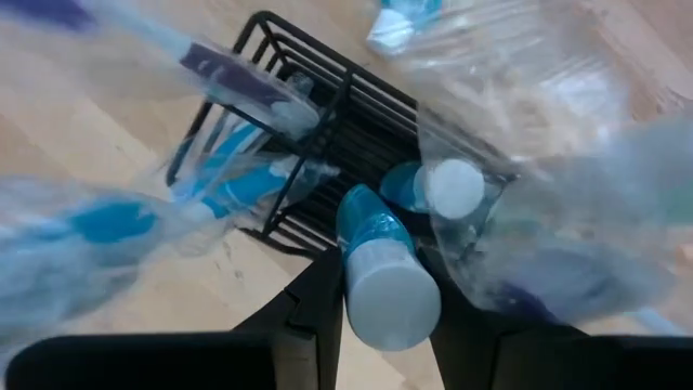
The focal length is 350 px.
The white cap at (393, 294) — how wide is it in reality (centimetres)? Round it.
~2cm

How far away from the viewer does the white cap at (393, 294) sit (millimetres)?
~79mm

